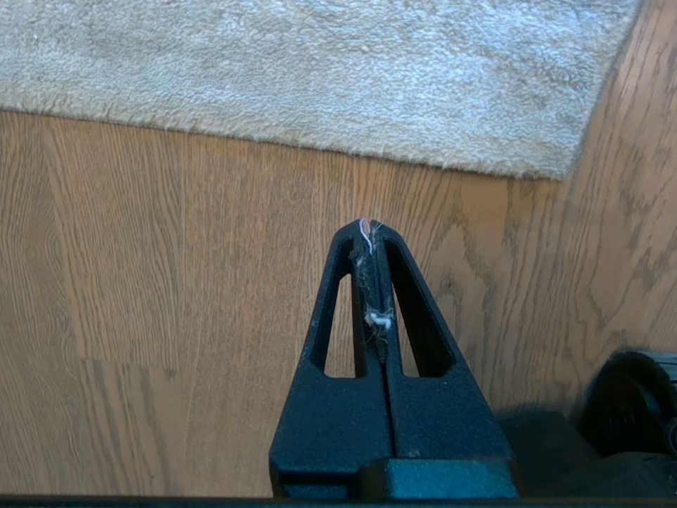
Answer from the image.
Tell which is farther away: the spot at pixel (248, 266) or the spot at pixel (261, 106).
The spot at pixel (248, 266)
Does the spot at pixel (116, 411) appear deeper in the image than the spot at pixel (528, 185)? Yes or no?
Yes
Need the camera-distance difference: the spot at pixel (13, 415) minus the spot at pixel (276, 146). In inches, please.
6.2 inches
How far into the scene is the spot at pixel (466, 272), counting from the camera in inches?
19.0 inches
